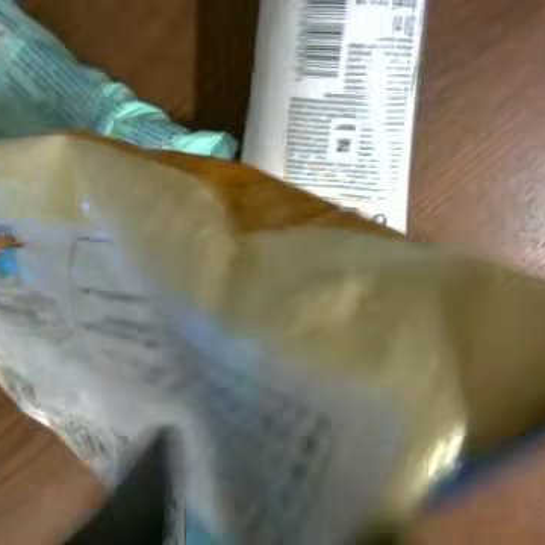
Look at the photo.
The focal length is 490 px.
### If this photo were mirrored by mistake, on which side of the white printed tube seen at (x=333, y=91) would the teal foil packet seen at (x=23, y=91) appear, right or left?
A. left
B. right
B.

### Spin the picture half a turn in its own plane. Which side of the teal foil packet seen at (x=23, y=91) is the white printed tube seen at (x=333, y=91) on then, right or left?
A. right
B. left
B.

